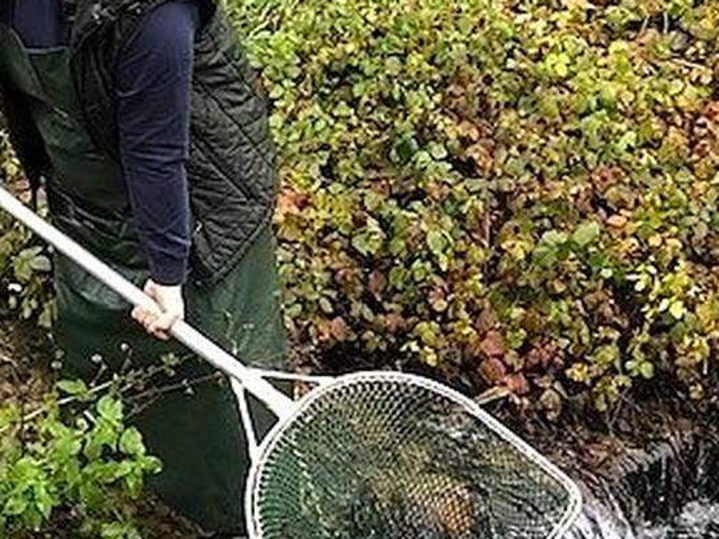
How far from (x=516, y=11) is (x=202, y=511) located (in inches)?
101

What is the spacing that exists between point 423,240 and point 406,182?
282 mm

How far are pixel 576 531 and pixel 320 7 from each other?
2020 mm

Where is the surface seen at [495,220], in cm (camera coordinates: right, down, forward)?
(41, -15, 455)

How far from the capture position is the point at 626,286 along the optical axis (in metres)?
4.56

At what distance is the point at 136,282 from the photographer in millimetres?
3088

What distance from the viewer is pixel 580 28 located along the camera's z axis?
17.7 ft

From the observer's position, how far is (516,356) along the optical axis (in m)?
4.34

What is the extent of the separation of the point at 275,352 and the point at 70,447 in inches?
19.7

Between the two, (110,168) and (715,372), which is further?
(715,372)

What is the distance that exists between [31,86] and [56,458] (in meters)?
0.89

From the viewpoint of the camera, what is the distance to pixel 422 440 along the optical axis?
10.3 ft

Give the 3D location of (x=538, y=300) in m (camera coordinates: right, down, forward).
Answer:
(0.52, 0.09, 4.43)

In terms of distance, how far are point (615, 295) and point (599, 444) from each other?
1.53ft

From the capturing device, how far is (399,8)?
5.09m

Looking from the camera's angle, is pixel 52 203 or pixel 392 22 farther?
pixel 392 22

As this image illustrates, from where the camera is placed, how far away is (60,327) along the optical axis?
3428 mm

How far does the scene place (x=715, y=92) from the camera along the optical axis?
530 cm

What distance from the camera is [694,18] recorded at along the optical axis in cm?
551

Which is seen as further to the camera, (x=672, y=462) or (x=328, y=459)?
(x=672, y=462)

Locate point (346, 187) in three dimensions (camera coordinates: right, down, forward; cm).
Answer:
(-4, -25, 456)
